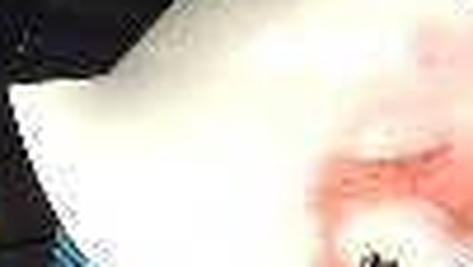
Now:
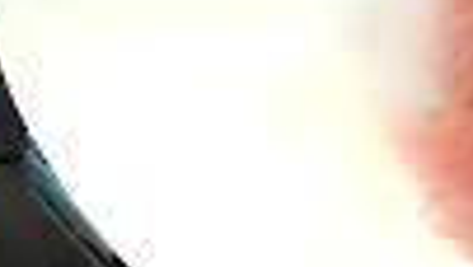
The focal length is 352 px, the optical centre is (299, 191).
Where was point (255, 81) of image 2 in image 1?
[245, 219]
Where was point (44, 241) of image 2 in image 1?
out of view
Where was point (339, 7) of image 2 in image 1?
[288, 179]
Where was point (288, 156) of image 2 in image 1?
[268, 261]
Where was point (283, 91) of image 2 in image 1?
[262, 225]
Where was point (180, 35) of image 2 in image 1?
[196, 190]
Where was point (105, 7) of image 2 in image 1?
[141, 165]
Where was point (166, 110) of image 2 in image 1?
[190, 234]
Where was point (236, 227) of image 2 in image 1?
out of view
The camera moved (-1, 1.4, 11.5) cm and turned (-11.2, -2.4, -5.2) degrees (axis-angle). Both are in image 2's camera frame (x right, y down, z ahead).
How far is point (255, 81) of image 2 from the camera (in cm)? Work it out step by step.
Same point in image 1: (245, 219)
Lens distortion: small
With the camera's turn undone = (245, 219) rotated by (11.2, 2.4, 5.2) degrees = (261, 146)
Disparity in y = 146 - 81 = 65 px
Pixels from centre = 146 - 191 = -45 px
Depth = (focal length * move down - pixels from centre * move ahead) / disparity = (352 * 1.4 - (-45) * 11.5) / 65 = (492.8 - (-517.5)) / 65 = 1010.3 / 65 = 15.5 cm
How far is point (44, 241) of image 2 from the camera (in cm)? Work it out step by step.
Same point in image 1: out of view, so can't triangulate
Estimated depth ≈ 192.8 cm
